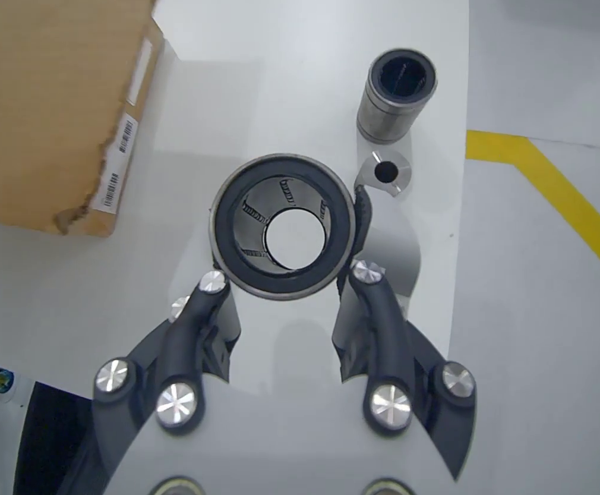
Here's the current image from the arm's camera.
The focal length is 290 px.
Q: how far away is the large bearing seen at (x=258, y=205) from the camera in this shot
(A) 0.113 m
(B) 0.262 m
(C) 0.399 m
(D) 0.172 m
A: A
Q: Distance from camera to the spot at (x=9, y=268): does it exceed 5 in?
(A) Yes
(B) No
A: A
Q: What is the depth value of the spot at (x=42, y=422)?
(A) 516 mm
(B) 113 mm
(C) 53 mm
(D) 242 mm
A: A
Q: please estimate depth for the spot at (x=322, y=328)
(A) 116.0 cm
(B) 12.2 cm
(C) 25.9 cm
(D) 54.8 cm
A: C
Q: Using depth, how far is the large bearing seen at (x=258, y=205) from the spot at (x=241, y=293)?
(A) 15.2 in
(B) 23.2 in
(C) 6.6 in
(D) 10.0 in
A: C
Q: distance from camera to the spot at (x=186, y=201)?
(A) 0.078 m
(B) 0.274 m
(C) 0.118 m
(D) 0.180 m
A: B
